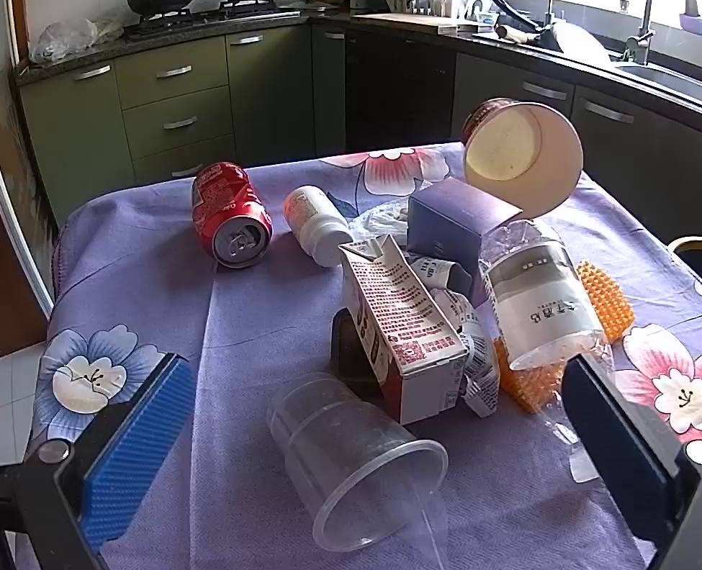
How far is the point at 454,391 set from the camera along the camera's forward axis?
9.45 inches

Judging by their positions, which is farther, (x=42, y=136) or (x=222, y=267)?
(x=42, y=136)

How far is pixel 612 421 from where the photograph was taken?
0.079m

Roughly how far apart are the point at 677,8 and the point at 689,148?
73.9 cm

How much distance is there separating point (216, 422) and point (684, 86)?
1.357 m

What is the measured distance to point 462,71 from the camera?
113.2cm

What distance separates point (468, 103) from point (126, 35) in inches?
59.87

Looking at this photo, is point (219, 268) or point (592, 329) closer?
point (592, 329)

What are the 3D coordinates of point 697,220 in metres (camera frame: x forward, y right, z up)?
(0.722, 0.733, 0.116)

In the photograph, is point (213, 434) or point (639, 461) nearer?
point (639, 461)

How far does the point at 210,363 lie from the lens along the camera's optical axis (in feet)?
1.038

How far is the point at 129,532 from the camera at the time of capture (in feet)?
0.683

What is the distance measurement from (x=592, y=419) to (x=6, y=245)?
4.555 feet

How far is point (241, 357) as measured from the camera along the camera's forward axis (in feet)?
1.058

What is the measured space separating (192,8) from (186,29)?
0.471 m

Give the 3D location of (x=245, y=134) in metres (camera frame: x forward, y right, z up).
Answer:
(1.822, -0.467, 0.646)

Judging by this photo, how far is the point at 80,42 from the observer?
4.617 feet

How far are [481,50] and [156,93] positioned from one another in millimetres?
1238

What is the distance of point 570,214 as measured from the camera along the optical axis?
1.549 feet

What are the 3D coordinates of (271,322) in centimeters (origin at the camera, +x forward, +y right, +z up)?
(35.0, -6.3, -3.1)

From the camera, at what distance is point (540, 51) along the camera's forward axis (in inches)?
38.13

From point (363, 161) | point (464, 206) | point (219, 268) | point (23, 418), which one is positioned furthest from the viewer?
point (23, 418)

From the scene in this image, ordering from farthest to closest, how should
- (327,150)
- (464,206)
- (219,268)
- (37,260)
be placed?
1. (327,150)
2. (37,260)
3. (219,268)
4. (464,206)
